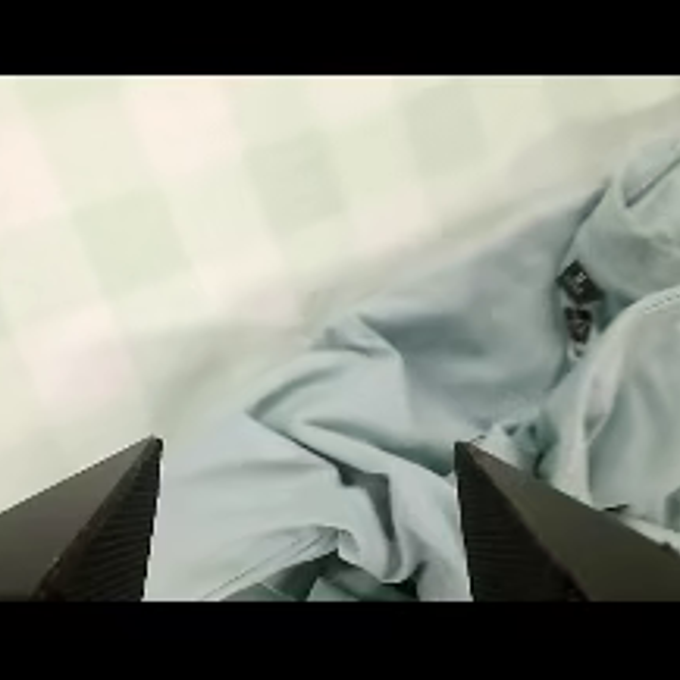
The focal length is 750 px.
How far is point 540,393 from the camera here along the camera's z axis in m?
0.381

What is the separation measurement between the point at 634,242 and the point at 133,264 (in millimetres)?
251

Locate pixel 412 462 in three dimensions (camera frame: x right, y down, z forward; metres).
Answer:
(0.034, 0.058, 0.358)

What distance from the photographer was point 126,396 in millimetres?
314

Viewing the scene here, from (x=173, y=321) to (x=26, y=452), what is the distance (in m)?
0.080

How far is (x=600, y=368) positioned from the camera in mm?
391

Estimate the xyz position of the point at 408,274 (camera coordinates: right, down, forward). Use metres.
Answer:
(0.032, -0.031, 0.353)

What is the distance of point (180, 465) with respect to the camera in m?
0.323

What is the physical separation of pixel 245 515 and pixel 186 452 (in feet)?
0.130

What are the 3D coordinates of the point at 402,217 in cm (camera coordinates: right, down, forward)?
(2.9, -5.7, 35.1)

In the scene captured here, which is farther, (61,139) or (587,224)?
(587,224)

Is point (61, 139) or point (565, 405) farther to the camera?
point (565, 405)

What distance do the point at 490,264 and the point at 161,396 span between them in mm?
168

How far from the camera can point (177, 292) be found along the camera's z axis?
0.318m

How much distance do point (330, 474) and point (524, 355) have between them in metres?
0.115

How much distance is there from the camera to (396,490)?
0.354 metres

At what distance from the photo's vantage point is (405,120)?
0.348 metres

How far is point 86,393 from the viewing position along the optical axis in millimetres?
308

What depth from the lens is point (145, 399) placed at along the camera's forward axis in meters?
0.317

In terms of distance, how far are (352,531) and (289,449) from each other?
0.049 m
